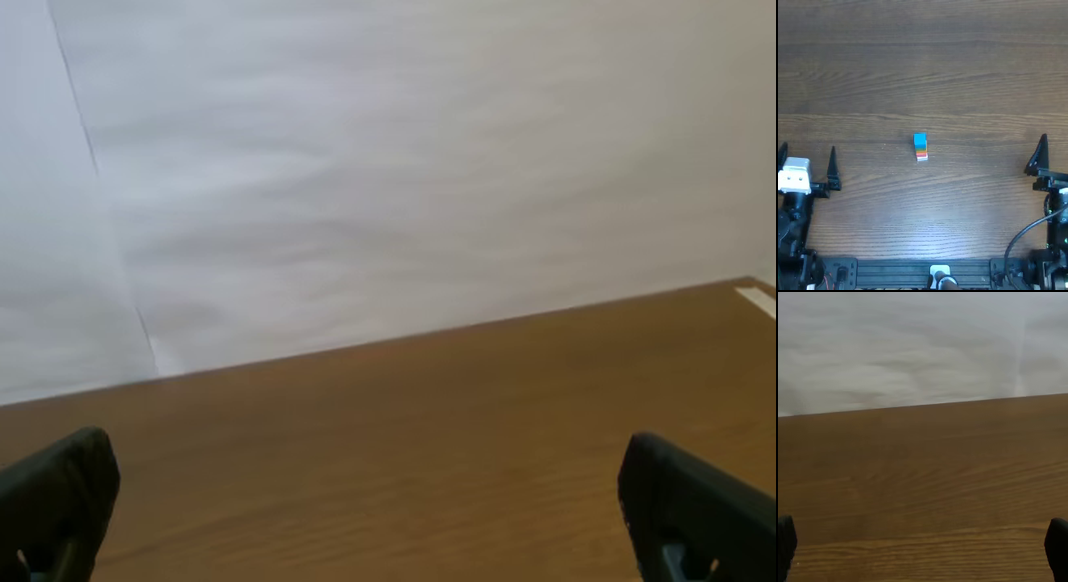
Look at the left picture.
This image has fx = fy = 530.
(1) So how far is the white wall at (383, 178) from the spot at pixel (560, 288)?
Solution: 275 millimeters
(2) What's the range from the camera to the white wall at (383, 178)?
Solution: 618 millimeters
(3) Which would the camera see as farther away: the spot at pixel (608, 34) or the spot at pixel (560, 288)?
Solution: the spot at pixel (560, 288)
(4) What margin of depth does the spot at pixel (413, 348) have over the spot at pixel (239, 445)?
Solution: 143 millimeters
(5) Tell me how far it is between the spot at pixel (239, 445) and the spot at pixel (677, 250).
Solution: 590 millimeters
(6) What's the distance between the spot at pixel (413, 348) and the spot at pixel (510, 62)?
Solution: 347 millimeters
